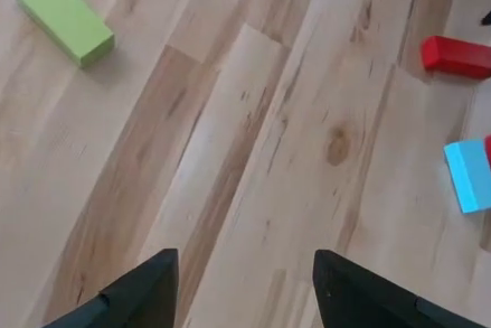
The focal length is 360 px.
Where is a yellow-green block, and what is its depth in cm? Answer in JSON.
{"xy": [76, 28], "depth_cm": 22.6}
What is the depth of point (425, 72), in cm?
31.9
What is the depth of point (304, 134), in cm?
27.6
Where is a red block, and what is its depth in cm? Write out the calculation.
Position in the image: (452, 56)
Edges: (457, 74), (463, 41)
Apparent size = √((463 - 457)² + (74 - 41)²) = 34 px
True size ≈ 2.8 cm
Distance = focal length × true size / apparent size = 360 × 2.8 / 34 = 29.6 cm
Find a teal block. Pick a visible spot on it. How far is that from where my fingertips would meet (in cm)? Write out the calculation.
Where the fingertips would meet: pixel (252, 268), depth ≈ 11.0 cm
Teal block: pixel (466, 157), depth ≈ 30.1 cm
Ahead = object depth - fingertip depth = 30.1 - 11.0 = 19.1 cm
Right of the fingertips ≈ 19.7 cm
Down from the fingertips ≈ -5.9 cm
Distance = √(ahead² + right² + down²) = √(19.1² + 19.7² + (-5.9)²) = 28.1 cm
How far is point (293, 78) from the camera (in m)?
0.280
